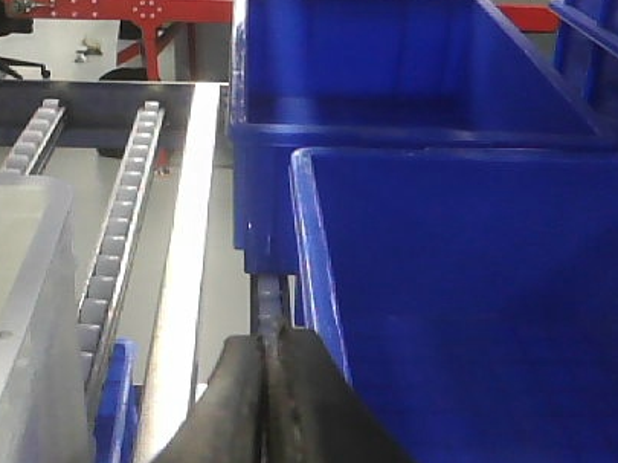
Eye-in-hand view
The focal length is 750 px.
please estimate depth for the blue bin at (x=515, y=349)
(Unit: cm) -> Roughly 67.9 centimetres.
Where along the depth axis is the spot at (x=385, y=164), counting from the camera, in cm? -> About 62.2 centimetres.
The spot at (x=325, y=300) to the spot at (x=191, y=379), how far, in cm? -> It comes to 18.1 centimetres.
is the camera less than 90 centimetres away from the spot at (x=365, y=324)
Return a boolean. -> true
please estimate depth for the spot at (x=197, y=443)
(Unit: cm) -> About 9.0 centimetres.
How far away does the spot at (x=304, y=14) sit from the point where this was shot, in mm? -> The camera is 992 millimetres from the spot at (x=304, y=14).
